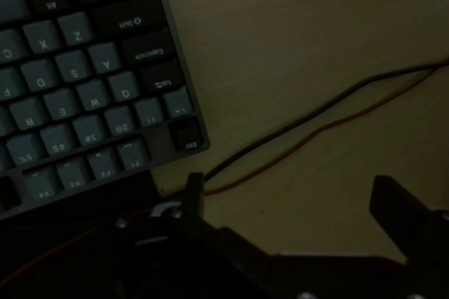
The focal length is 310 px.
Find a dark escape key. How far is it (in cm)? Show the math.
Position in the image: (186, 134)
Edge pixels: (182, 120), (191, 151)
Span in pixels = sqrt((191 - 182)^2 + (151 - 120)^2) = 32 px
Real span: about 2.3 cm
Depth = focal length * real span / span in pixels = 310 * 2.3 / 32 = 22.3 cm
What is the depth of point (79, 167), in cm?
19.9
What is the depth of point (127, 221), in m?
0.11
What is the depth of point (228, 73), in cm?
23.6
